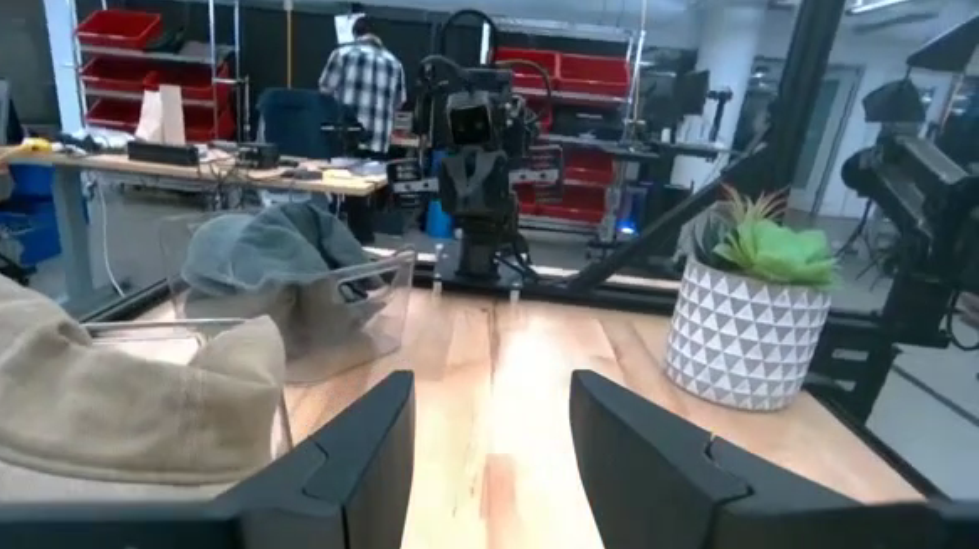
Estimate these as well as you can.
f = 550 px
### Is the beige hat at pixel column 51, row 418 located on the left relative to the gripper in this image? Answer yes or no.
Yes.

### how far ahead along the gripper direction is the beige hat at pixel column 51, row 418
0.077 m.

